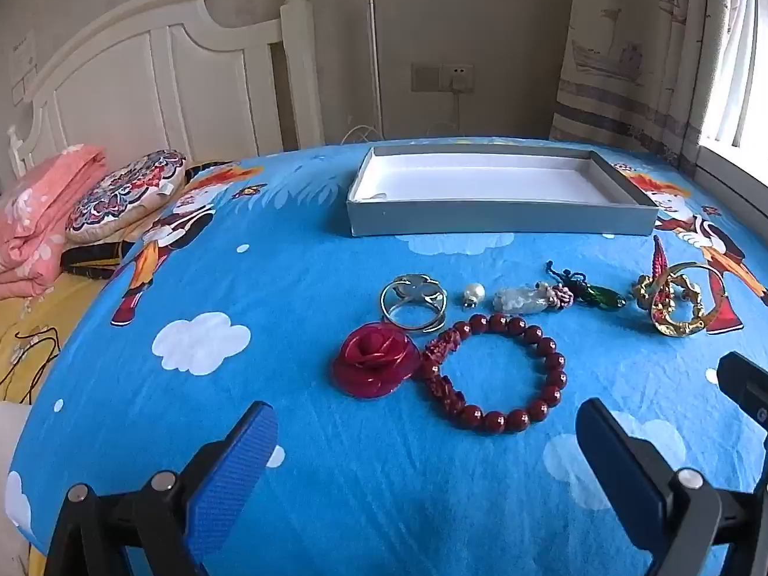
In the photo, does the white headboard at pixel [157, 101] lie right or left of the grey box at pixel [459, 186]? left
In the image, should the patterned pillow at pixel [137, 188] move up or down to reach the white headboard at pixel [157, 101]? up
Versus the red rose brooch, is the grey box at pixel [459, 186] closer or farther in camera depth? farther
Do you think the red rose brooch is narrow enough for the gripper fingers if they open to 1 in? No
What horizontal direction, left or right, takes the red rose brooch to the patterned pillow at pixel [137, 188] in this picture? left
